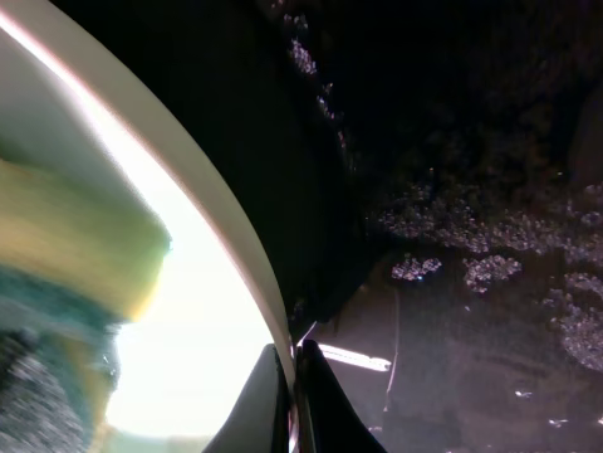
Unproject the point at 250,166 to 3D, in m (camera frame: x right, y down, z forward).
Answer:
(-0.010, -0.011, 0.078)

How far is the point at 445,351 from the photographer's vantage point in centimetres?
9.7

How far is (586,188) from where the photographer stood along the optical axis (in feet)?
0.22

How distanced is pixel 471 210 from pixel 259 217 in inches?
1.59

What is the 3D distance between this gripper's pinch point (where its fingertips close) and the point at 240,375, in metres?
0.02

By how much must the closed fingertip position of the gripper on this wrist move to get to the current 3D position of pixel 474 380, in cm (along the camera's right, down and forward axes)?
(4.7, 0.3, 0.6)

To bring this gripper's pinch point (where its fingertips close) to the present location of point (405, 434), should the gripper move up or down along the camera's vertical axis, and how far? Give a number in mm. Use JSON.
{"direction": "down", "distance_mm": 28}

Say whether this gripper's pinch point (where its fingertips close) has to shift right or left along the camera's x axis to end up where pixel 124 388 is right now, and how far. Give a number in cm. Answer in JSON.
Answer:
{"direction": "left", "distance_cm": 4.8}

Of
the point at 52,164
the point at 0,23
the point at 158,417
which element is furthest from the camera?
the point at 158,417

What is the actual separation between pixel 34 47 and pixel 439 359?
102 millimetres

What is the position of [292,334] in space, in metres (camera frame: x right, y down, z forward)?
(-0.003, 0.028, 0.105)

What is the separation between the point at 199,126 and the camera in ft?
0.24

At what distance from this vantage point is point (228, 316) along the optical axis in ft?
0.31

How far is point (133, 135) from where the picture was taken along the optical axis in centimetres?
6.6

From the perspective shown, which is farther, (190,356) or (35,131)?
(190,356)

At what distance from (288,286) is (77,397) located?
0.08 metres

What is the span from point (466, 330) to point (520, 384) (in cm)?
2.2

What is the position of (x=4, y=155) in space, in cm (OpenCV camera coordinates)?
(-6.2, -1.5, 8.1)

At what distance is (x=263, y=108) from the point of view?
0.07 metres

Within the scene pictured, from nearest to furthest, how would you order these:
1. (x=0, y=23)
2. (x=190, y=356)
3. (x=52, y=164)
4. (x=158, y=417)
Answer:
(x=0, y=23) < (x=52, y=164) < (x=190, y=356) < (x=158, y=417)

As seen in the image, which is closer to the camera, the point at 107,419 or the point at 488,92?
the point at 488,92

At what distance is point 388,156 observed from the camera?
2.79 inches

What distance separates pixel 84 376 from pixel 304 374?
7.7 centimetres

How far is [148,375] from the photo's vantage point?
113mm

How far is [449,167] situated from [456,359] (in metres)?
0.05

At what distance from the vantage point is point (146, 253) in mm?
88

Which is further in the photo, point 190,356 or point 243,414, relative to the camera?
point 190,356
